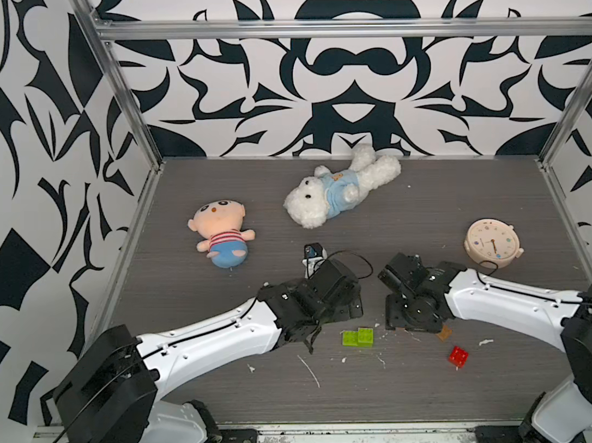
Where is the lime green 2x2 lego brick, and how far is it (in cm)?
(367, 335), 86.8 cm
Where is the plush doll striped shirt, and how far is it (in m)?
(221, 221), 0.989 m
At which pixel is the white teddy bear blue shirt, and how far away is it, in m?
(313, 200), 1.020 m
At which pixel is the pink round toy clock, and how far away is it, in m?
(488, 240), 1.017 m
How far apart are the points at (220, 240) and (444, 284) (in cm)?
54.1
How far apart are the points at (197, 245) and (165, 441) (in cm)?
46.9
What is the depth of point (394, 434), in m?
0.776
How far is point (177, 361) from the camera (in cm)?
45.6
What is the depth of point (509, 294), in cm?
55.6
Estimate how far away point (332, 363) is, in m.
0.858
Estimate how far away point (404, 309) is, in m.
0.775
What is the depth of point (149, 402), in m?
0.409
